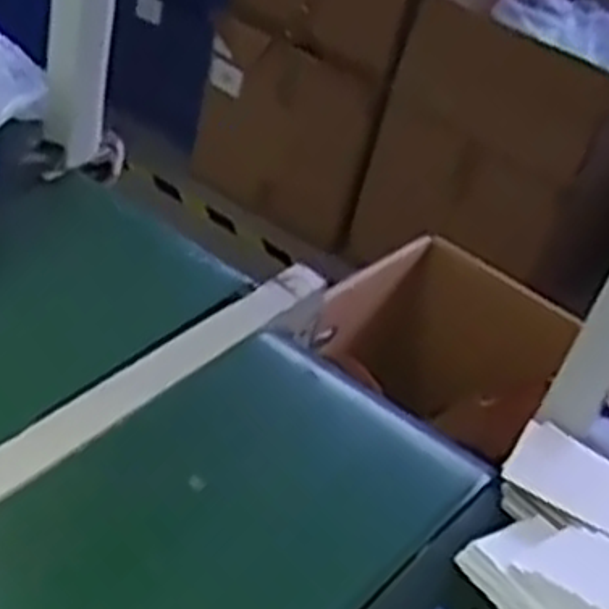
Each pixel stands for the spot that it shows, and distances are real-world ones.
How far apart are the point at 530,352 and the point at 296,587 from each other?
67.7cm

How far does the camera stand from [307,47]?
76.55 inches

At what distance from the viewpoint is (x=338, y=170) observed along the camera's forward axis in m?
2.005

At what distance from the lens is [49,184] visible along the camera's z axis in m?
1.060

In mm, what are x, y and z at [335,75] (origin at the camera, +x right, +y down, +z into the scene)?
(47, -390, 1926)

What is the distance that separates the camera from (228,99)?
2054 mm

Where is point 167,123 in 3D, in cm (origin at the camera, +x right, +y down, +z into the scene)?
(-27.6, -35.5, 216.2)

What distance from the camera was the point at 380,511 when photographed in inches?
33.67

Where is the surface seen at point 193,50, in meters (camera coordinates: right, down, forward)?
(-0.219, -0.482, 2.117)

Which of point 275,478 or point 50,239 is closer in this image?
point 275,478

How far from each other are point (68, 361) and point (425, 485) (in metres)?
0.415

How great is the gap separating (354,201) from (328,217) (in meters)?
0.057

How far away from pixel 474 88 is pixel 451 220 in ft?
0.805

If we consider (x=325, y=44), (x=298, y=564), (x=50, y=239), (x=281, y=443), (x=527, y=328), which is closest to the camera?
(x=298, y=564)

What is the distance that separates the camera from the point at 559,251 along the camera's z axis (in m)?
1.936

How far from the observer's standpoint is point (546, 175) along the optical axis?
1.868m

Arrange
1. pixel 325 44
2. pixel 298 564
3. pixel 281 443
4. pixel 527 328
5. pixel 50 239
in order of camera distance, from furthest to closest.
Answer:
pixel 325 44, pixel 527 328, pixel 50 239, pixel 281 443, pixel 298 564

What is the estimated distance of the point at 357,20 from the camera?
72.99 inches

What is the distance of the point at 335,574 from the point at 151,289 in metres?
0.416

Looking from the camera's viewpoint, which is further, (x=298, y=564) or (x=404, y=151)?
(x=404, y=151)

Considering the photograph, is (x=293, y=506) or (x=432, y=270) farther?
(x=432, y=270)

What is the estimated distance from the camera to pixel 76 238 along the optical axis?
1.071 meters

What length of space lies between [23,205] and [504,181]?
3.417 ft
